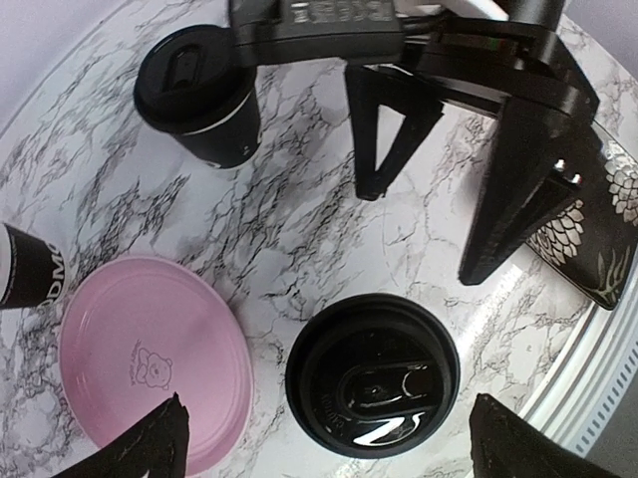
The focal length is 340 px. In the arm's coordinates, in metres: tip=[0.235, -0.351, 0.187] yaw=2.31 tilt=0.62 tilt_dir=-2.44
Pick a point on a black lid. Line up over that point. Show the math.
Black lid: at (373, 375)
Where the gripper would land: (326, 384)
Error right in the picture: about 0.021 m
Error up in the picture: about 0.004 m
Picture right, in the arm's axes = (cos(yaw), sin(yaw)) = (cos(2.31), sin(2.31)) = (-0.674, 0.739)
Picture up, in the arm's axes = (-sin(yaw), cos(yaw)) = (-0.739, -0.674)
Move = error right * picture right + error up * picture up = 0.021 * (-0.674, 0.739) + 0.004 * (-0.739, -0.674) = (-0.017, 0.013) m
New position = tip + move = (0.235, -0.351) + (-0.017, 0.013) = (0.218, -0.338) m
Distance to move = sqrt((-0.017)^2 + 0.013^2) = 0.021 m
Lined up before the move (within 0.02 m)? 0.021 >= 0.02, so no
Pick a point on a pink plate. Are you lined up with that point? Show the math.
Pink plate: at (150, 334)
Where the gripper would land: (326, 384)
Error right in the picture: about -0.156 m
Error up in the picture: about 0.011 m
Picture right, in the arm's axes = (cos(yaw), sin(yaw)) = (cos(2.31), sin(2.31)) = (-0.674, 0.739)
Picture up, in the arm's axes = (-sin(yaw), cos(yaw)) = (-0.739, -0.674)
Move = error right * picture right + error up * picture up = -0.156 * (-0.674, 0.739) + 0.011 * (-0.739, -0.674) = (0.097, -0.123) m
New position = tip + move = (0.235, -0.351) + (0.097, -0.123) = (0.332, -0.474) m
Distance to move = sqrt(0.097^2 + (-0.123)^2) = 0.157 m
Lined up (within 0.02 m)? 0.157 >= 0.02, so no
